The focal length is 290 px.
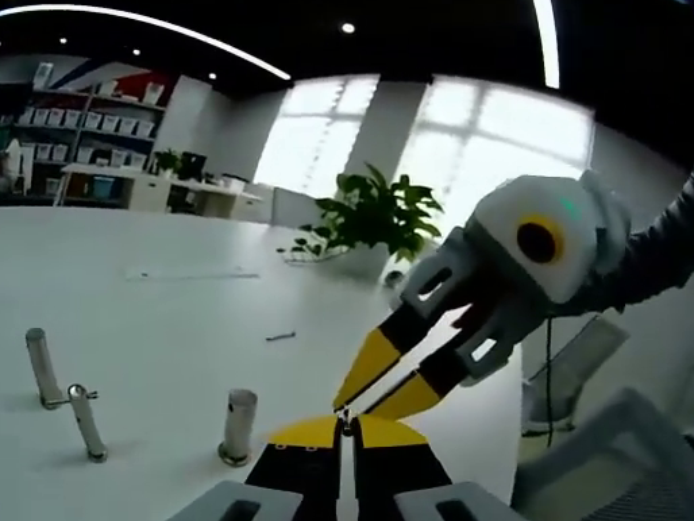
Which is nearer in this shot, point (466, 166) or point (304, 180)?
point (466, 166)

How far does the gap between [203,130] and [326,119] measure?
264.7 centimetres

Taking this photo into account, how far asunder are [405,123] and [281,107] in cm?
241.6

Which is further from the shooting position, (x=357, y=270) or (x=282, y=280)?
(x=357, y=270)

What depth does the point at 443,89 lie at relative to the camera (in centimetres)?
261.1

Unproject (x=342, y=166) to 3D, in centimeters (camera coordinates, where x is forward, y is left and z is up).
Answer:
(331.1, 5.2, 112.8)

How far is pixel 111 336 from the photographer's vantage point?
228 mm

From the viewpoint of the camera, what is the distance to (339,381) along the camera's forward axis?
1.054 feet

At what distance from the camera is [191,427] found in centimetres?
17.7

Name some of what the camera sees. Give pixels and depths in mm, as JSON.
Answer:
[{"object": "loose cotter pin", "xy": [280, 338], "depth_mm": 374}]

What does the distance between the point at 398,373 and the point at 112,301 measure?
421mm

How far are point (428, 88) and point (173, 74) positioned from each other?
173.85 inches

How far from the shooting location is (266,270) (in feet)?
2.12

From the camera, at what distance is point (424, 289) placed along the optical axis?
0.516ft

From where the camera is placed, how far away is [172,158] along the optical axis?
8.700 ft

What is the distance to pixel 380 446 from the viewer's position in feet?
0.25

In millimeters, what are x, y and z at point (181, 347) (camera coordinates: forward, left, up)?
(271, 185, -93)

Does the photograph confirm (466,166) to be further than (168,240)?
Yes
